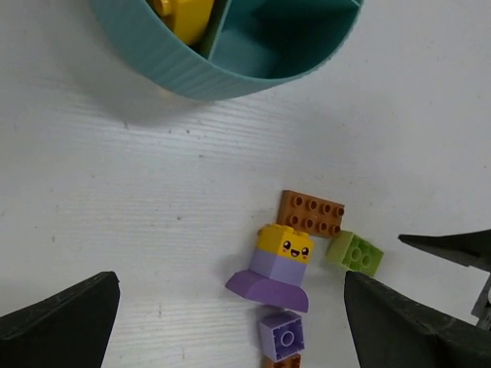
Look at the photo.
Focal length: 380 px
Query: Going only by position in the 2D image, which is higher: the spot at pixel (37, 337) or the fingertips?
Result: the fingertips
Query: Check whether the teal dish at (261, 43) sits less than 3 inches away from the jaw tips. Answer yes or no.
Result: no
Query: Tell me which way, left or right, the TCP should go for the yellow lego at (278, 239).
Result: right
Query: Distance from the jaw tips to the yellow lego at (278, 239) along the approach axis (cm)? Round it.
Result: 10 centimeters
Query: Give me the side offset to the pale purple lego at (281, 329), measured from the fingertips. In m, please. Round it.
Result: right 0.04 meters
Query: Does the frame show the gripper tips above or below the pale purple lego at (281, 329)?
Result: above
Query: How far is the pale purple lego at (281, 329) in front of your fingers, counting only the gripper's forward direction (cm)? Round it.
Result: 6 centimeters
